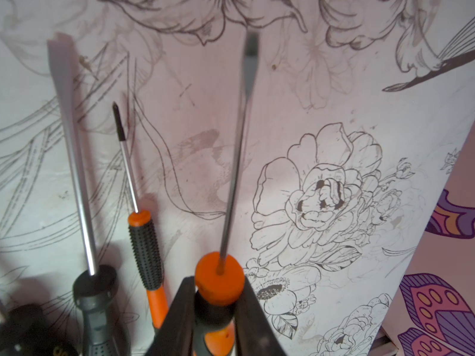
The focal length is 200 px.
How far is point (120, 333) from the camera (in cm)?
11.7
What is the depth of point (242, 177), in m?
0.12
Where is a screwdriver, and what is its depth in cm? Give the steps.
Pixel: (140, 223)
Endpoints: (128, 217), (149, 213)
Apparent size = sqrt((149 - 128)^2 + (217 - 213)^2) = 21 px
Real size: about 1.0 cm
Distance = focal length * real size / apparent size = 200 * 1.0 / 21 = 9.5 cm
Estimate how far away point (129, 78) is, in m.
0.09
